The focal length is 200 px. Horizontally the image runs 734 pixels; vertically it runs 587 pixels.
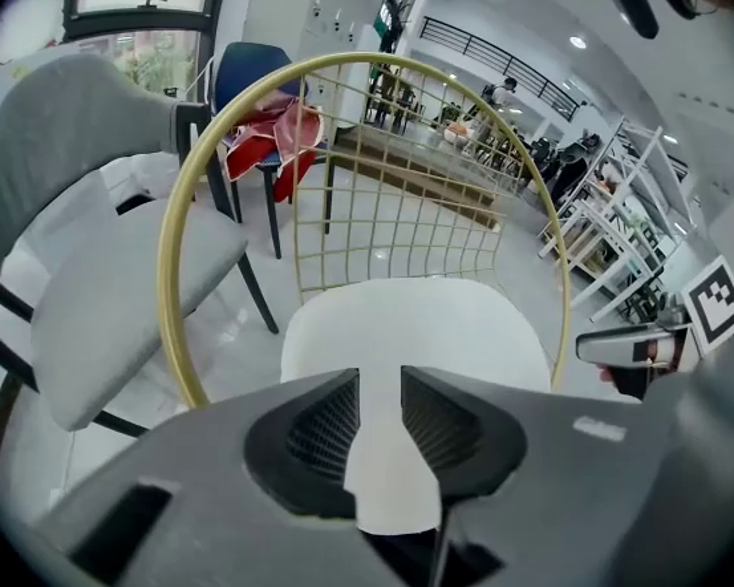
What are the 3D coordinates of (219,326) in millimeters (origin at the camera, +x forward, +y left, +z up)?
(594, 495, -118)

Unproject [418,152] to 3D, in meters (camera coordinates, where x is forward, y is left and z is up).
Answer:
(1.919, -0.588, 1.609)

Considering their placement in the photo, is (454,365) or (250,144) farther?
(250,144)

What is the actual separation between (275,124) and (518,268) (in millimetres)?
1849

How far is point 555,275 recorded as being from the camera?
1.61m

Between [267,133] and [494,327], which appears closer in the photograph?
[494,327]

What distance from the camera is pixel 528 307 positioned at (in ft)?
3.73

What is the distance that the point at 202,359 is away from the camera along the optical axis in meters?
0.52

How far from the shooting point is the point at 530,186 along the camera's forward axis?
300.8 centimetres

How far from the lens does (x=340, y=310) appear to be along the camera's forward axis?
0.23 metres

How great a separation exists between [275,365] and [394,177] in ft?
5.51

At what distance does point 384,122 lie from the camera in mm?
2317

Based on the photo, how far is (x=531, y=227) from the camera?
2094mm

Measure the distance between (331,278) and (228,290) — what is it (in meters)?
0.41

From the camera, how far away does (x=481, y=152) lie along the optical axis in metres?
2.75

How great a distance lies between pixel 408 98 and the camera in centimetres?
207.0

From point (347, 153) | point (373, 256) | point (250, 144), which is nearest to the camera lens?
point (250, 144)

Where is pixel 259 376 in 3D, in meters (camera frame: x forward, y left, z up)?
(0.551, 0.323, -0.254)

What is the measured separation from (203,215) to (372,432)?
417 mm

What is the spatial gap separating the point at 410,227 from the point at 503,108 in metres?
3.54

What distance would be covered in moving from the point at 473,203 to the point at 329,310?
79.55 inches

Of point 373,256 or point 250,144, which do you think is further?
point 373,256

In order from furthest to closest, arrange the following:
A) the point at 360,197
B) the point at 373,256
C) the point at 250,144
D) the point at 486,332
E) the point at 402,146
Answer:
1. the point at 402,146
2. the point at 360,197
3. the point at 373,256
4. the point at 250,144
5. the point at 486,332
